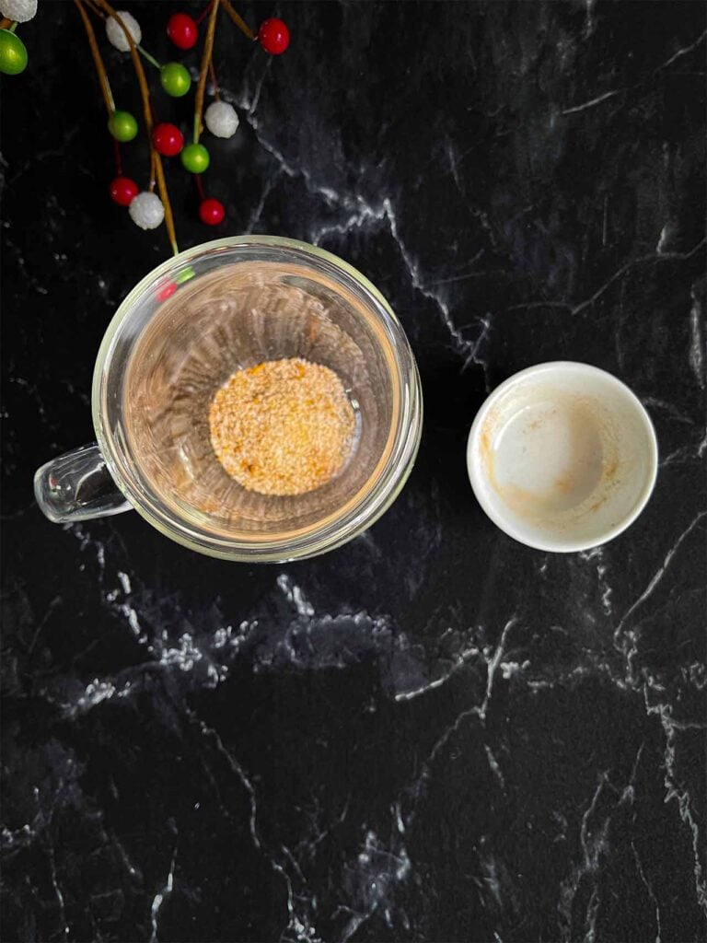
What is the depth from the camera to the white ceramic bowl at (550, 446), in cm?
31.1
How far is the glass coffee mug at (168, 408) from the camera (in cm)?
28.8
